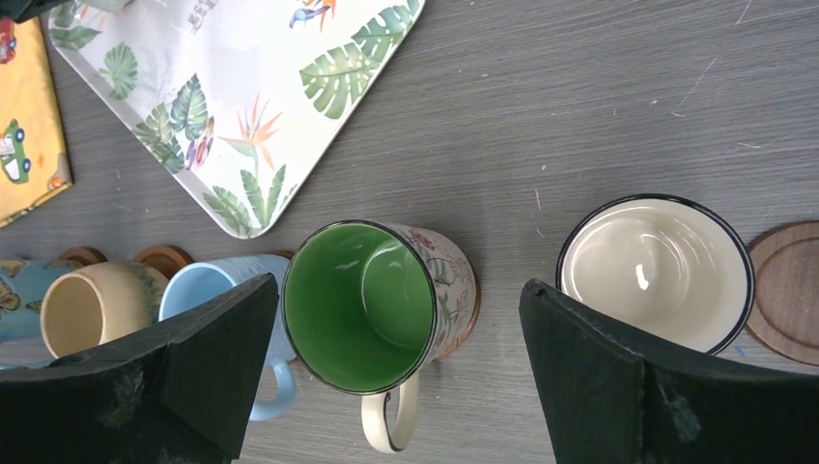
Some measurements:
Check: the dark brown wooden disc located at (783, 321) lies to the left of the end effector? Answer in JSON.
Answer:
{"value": false}
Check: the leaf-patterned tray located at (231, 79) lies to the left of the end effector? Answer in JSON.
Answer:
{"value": true}
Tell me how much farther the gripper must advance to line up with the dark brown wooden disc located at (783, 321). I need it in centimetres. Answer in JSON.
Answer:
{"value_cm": 4.4}
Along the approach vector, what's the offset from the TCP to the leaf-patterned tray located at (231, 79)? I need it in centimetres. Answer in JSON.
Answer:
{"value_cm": 31.8}
